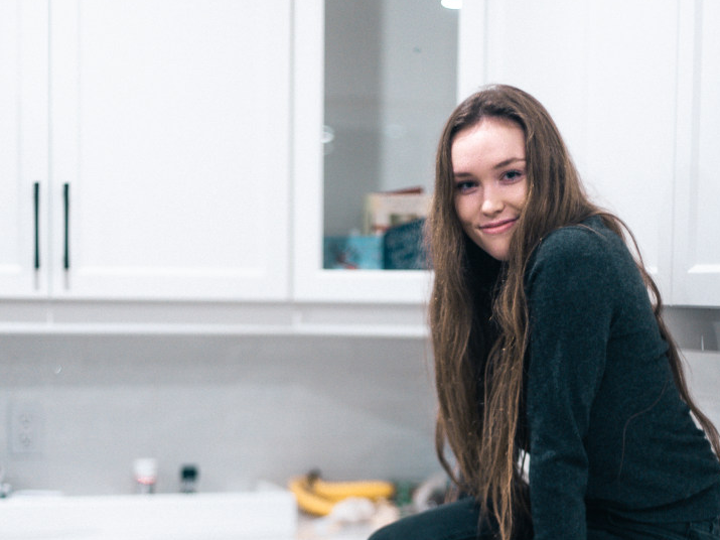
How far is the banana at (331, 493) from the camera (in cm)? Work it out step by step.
Endpoints: (288, 484), (391, 498)
Real span ≈ 21.7 cm
Span in the image = √((391 - 288)² + (498 - 484)²) = 104 px
Focal length ≈ 1190 px
Depth = focal length · real span / span in the image = 1190 · 21.7 / 104 = 248.3 cm
